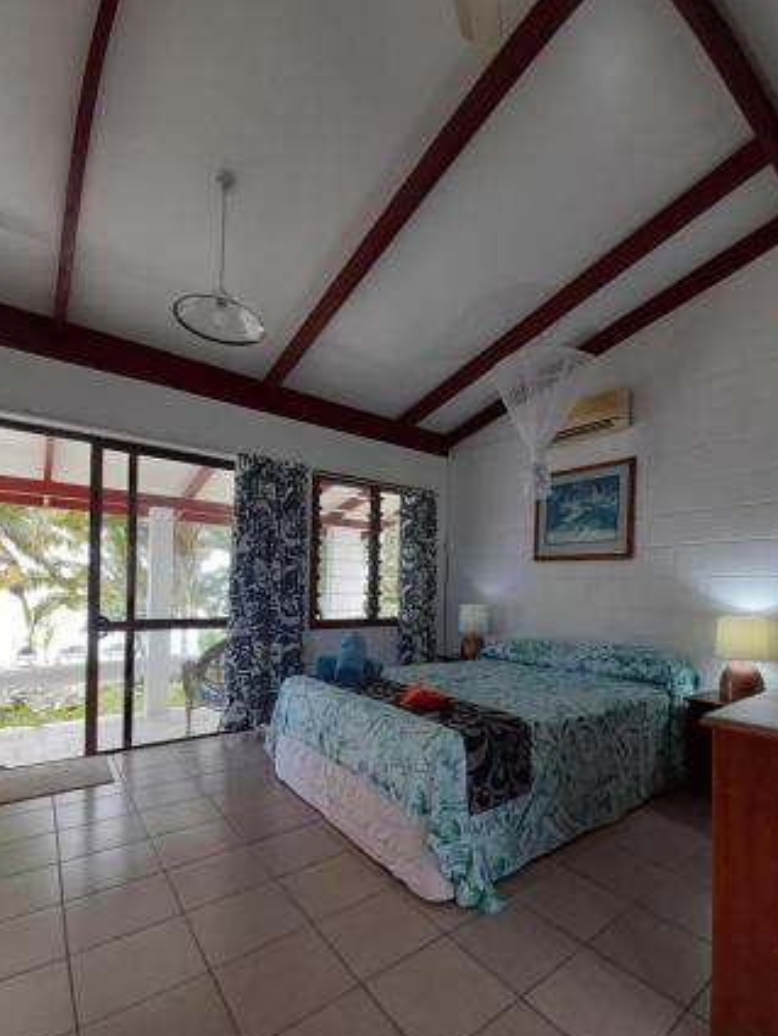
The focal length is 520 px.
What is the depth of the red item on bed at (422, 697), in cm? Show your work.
Opposite edges: (402, 693), (449, 707)
Actual size ≈ 23.5 cm
Size in the image = √((449 - 402)² + (707 - 693)²) = 49 px
Distance from the camera = focal length · actual size / size in the image = 520 · 23.5 / 49 = 249.4 cm
